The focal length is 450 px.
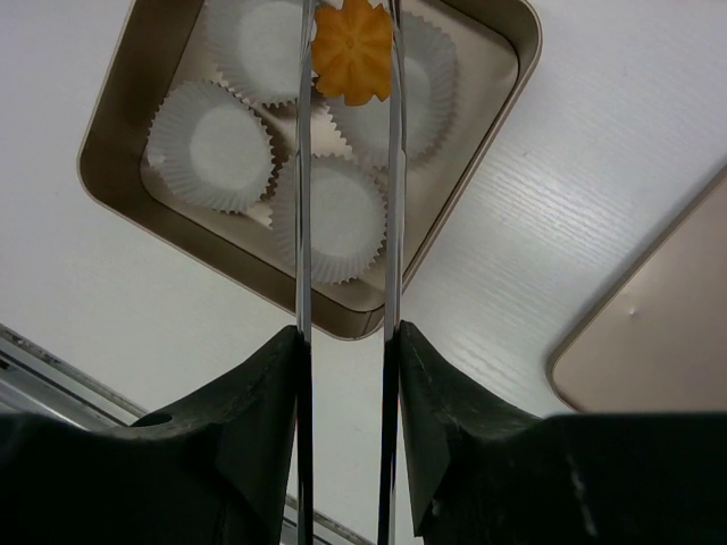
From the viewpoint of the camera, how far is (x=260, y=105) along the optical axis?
0.271 metres

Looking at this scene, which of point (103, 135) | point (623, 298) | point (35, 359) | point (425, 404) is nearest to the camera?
point (425, 404)

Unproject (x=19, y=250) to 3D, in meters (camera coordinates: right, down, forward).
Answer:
(-0.242, -0.018, 0.310)

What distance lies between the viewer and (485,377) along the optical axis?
0.293 m

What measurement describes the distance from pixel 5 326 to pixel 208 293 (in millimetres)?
162

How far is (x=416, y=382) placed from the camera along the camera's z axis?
0.315ft

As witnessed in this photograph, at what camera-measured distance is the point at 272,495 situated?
0.320 ft

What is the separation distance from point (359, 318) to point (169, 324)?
13.5 centimetres

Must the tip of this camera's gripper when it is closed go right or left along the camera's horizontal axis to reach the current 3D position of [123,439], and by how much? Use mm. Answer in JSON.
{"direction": "left", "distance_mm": 17}

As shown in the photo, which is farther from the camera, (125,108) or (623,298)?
(623,298)

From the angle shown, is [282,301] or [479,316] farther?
[479,316]

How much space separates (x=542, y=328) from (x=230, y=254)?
19.8 centimetres

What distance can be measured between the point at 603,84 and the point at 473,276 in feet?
0.426

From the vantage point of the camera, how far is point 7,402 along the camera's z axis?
33.9cm

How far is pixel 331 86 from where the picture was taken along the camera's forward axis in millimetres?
199

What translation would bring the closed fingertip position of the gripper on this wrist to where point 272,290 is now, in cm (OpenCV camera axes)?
(-4.7, -1.1, 10.4)

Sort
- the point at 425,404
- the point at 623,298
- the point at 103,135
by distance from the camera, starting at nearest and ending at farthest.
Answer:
the point at 425,404
the point at 103,135
the point at 623,298

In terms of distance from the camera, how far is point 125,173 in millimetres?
270

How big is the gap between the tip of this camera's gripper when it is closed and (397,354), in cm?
2.1

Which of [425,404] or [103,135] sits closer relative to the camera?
[425,404]

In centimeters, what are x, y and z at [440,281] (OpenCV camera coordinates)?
(4.7, 0.3, 28.2)

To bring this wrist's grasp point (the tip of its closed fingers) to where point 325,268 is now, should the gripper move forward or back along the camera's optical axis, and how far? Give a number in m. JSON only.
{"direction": "forward", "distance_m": 0.125}

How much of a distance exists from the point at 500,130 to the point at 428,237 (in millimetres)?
75

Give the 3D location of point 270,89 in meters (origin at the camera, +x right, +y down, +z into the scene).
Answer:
(-0.055, -0.109, 0.261)

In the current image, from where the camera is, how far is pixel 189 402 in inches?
3.35

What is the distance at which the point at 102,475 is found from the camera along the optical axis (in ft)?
0.139

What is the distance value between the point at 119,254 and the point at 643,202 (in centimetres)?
33.3
